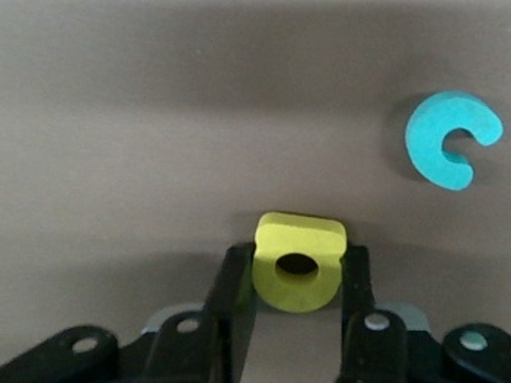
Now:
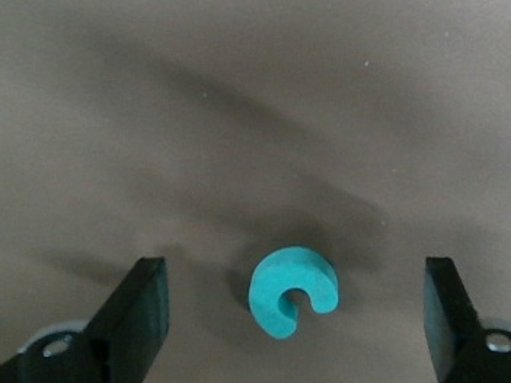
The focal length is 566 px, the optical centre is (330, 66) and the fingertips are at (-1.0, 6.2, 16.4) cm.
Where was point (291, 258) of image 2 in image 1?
[437, 100]
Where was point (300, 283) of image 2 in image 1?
[456, 122]
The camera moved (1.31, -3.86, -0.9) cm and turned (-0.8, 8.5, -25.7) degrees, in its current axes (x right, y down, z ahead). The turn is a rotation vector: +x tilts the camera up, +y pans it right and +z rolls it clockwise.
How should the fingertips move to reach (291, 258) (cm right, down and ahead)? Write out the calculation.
In image 1: (437, 100)
Lens distortion: small
Corrected for the turn = (437, 100) rotated by (0.8, -8.5, 25.7) degrees = (331, 116)
Disparity in y = 116 − 258 = -142 px
Pixels from centre = 116 − 66 = 50 px
Depth = (focal length × move down − pixels from centre × move ahead) ÷ disparity = (566 × (-3.86) − 50 × (-0.9)) ÷ (-142) = (-2184.76 − (-45)) ÷ (-142) = -2139.76 ÷ (-142) = 15.1 cm
Right of the camera = (x − centre x) × depth ÷ focal length = (291 − 330) × 15.1 ÷ 566 = -1.0 cm
Down from the camera = (y − centre y) × depth ÷ focal length = (258 − 66) × 15.1 ÷ 566 = 5.1 cm
Offset = (right, down, depth) − fingertips = (-1.0, 5.1, 15.1) − (-1.0, 6.2, 16.4) = (0.0, -1.1, -1.3) cm
Between the fingers? maybe
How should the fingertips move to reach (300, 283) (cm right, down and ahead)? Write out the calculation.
In image 1: (456, 122)
Lens distortion: small
Corrected for the turn = (456, 122) rotated by (0.8, -8.5, 25.7) degrees = (339, 143)
Disparity in y = 143 − 283 = -140 px
Pixels from centre = 143 − 66 = 77 px
Depth = (focal length × move down − pixels from centre × move ahead) ÷ disparity = (566 × (-3.86) − 77 × (-0.9)) ÷ (-140) = (-2184.76 − (-69.3)) ÷ (-140) = -2115.46 ÷ (-140) = 15.1 cm
Right of the camera = (x − centre x) × depth ÷ focal length = (300 − 330) × 15.1 ÷ 566 = -0.8 cm
Down from the camera = (y − centre y) × depth ÷ focal length = (283 − 66) × 15.1 ÷ 566 = 5.8 cm
Offset = (right, down, depth) − fingertips = (-0.8, 5.8, 15.1) − (-1.0, 6.2, 16.4) = (0.2, -0.4, -1.3) cm
Between the fingers? yes
